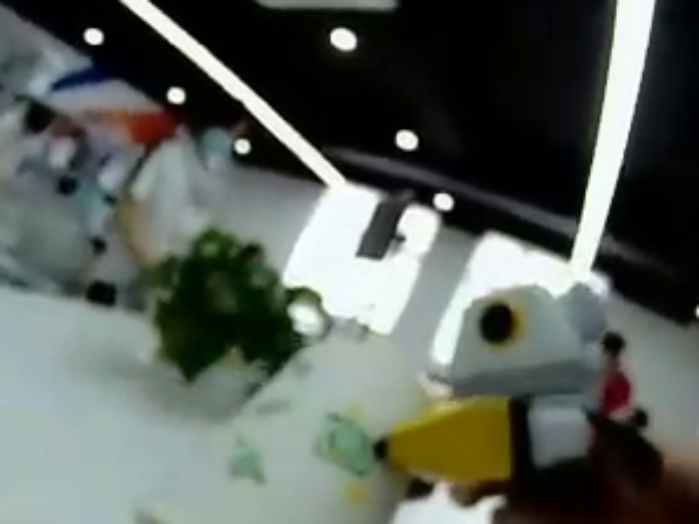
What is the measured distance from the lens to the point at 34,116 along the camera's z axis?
13.116 ft

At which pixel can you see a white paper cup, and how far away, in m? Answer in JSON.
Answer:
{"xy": [286, 501], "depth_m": 0.114}

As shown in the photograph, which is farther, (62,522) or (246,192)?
(246,192)

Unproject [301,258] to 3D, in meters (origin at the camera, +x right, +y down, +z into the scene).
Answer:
(-0.542, -0.046, 5.683)

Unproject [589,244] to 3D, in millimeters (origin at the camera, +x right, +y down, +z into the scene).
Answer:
(2311, -247, 4525)

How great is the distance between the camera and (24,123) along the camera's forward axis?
12.803ft

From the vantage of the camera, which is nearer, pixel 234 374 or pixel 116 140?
pixel 234 374

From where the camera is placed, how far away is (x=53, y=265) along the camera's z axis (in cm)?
232.5

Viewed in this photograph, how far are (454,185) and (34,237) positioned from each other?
3.965 metres

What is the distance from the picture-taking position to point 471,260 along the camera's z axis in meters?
5.270

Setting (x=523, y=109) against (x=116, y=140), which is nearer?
(x=523, y=109)

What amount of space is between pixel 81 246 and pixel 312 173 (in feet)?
12.290

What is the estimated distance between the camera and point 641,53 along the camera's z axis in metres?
1.931

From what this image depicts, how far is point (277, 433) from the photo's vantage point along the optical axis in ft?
0.421

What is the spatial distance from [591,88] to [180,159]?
2.573 metres

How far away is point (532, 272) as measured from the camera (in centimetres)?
505.7

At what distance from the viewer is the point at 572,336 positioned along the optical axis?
0.241 meters

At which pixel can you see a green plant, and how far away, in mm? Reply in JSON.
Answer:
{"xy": [223, 310], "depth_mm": 765}

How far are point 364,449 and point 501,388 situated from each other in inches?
5.51
